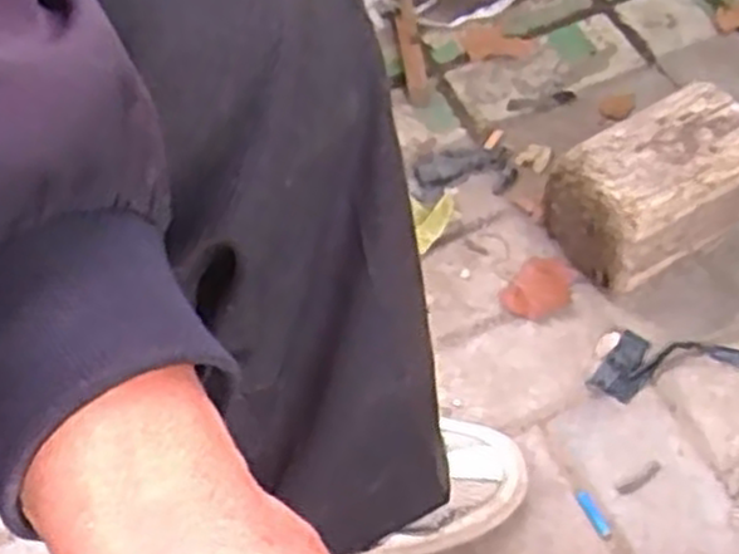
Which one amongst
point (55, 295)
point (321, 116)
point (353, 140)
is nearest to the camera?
point (55, 295)

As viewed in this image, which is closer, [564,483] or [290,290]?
[290,290]

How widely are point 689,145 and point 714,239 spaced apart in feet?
0.35

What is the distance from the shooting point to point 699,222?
0.74m

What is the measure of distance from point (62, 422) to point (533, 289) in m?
0.65

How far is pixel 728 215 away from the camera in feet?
2.52

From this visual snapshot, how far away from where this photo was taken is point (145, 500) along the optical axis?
19.2cm

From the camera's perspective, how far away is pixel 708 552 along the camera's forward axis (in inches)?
25.75

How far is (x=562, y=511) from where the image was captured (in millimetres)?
687

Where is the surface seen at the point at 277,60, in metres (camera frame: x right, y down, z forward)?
(-0.029, -0.070, 0.317)

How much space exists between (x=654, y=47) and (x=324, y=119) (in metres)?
0.76

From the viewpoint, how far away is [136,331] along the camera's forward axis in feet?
0.69

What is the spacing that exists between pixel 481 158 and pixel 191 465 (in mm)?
745

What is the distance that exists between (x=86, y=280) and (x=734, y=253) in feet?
2.35

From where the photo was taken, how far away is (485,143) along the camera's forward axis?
933mm

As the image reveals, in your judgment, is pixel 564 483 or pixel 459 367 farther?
pixel 459 367

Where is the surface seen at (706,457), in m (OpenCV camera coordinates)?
(0.263, 0.140, 0.702)

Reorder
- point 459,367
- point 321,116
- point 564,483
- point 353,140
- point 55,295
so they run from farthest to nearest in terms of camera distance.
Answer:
point 459,367 > point 564,483 > point 353,140 > point 321,116 > point 55,295

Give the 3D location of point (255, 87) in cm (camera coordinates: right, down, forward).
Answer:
(-3.6, -6.1, 31.9)

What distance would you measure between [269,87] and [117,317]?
134 mm

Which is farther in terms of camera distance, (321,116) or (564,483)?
(564,483)

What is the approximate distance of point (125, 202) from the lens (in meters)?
0.23

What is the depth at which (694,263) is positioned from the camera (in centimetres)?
80.8
